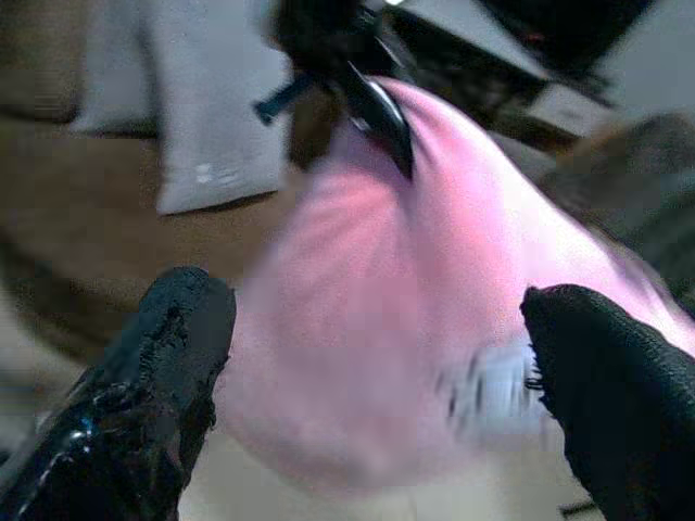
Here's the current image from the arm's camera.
The pillow seen at (403, 282): less than 5 inches from camera?
[A] Yes [B] No
Answer: [B] No
What distance is point (441, 200) from the camera at?
[A] 9 inches [B] 18 inches
Answer: [A] 9 inches
Find the distance between point (358, 94) and the camera.
[A] 20 inches [B] 9 inches [C] 5 inches [D] 2 inches
Answer: [B] 9 inches
Which would the camera see as farther away: point (186, 192) or point (598, 360)?
[A] point (186, 192) [B] point (598, 360)
Answer: [A] point (186, 192)
Point (33, 49): less than 10 inches from camera?
[A] Yes [B] No
Answer: [B] No
How far does the camera sit from point (569, 343) in inches? A rough figure will do.
Answer: 3 inches
